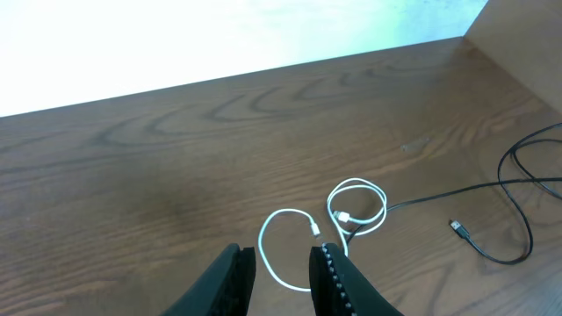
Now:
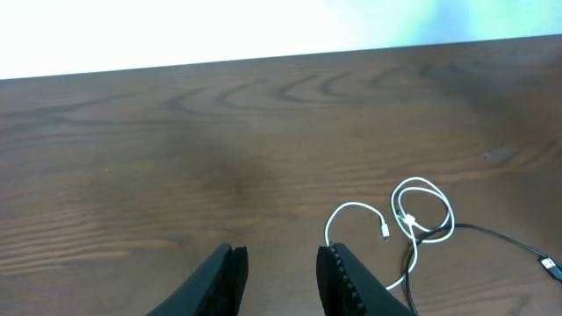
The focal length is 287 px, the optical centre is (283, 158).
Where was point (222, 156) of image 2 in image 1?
[158, 185]
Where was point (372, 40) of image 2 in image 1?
[293, 57]
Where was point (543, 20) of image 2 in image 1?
[432, 29]
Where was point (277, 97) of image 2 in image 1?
[209, 120]
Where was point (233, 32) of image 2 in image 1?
[155, 61]
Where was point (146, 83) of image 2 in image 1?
[67, 122]
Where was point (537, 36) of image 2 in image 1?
[431, 41]
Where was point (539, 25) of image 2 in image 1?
[430, 33]
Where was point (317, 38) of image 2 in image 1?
[240, 59]
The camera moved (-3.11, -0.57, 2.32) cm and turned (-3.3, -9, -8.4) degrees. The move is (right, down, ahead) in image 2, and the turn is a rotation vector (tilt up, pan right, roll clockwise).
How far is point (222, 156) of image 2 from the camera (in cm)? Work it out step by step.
In image 1: (158, 185)
Lens distortion: small
Corrected for the turn = (158, 185) rotated by (3.3, 9, 8.4) degrees = (207, 153)
Shift in x = 207 - 222 = -15 px
Pixels from centre = 207 - 283 = -76 px
Depth = (focal length × move right - pixels from centre × move ahead) / shift = (287 × (-3.11) - (-76) × 2.32) / (-15) = (-892.57 - (-176.32)) / (-15) = -716.25 / (-15) = 47.8 cm
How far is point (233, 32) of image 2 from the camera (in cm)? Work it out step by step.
In image 1: (155, 61)
Lens distortion: small
Corrected for the turn = (155, 61) rotated by (3.3, 9, 8.4) degrees = (219, 34)
Shift in x = 219 - 233 = -14 px
Pixels from centre = 219 - 283 = -64 px
Depth = (focal length × move right - pixels from centre × move ahead) / shift = (287 × (-3.11) - (-64) × 2.32) / (-14) = (-892.57 - (-148.48)) / (-14) = -744.09 / (-14) = 53.1 cm
